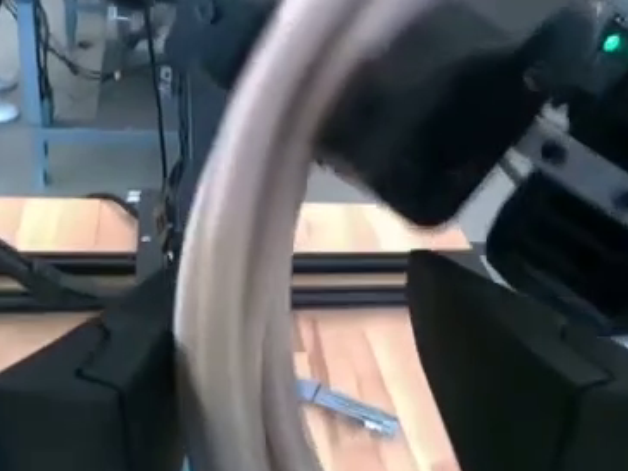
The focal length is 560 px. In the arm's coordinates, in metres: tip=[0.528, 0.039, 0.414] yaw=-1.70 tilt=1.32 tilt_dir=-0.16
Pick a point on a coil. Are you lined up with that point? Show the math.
Coil: at (230, 214)
Where the gripper would land if lowered straight down: (317, 272)
Offset right in the image: about -0.019 m
Offset up in the image: about -0.019 m (measured parallel to the ground, though from here the point appears above the landing spot)
Image right, in the arm's axes = (cos(yaw), sin(yaw)) = (cos(-1.70), sin(-1.70)) = (-0.129, -0.992)
Image up, in the arm's axes = (-sin(yaw), cos(yaw)) = (0.992, -0.129)
Move = offset right * image right + offset up * image up = -0.019 * (-0.129, -0.992) + (-0.019) * (0.992, -0.129) = (-0.016, 0.021) m
Goal = tip + move = (0.528, 0.039) + (-0.016, 0.021) = (0.512, 0.060) m
Length of the move = sqrt((-0.016)^2 + 0.021^2) = 0.026 m
Lined up (within 0.02 m)? 0.026 >= 0.02, so no
